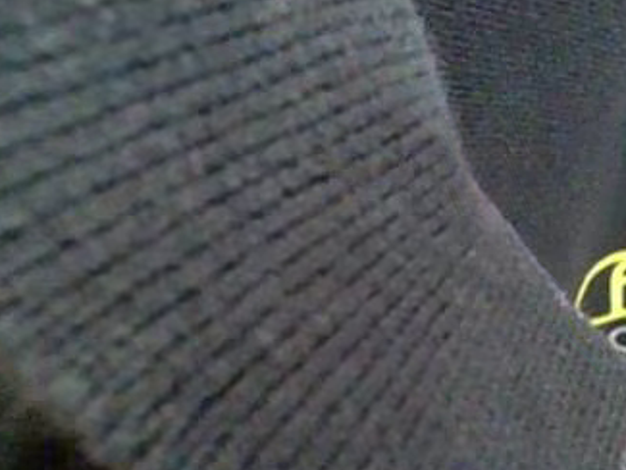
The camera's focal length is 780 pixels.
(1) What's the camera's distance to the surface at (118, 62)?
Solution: Roughly 0.05 m
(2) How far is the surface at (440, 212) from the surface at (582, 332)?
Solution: Roughly 0.03 m
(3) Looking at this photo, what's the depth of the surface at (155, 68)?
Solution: Roughly 0.06 m
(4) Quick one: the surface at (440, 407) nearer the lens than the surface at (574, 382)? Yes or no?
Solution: Yes
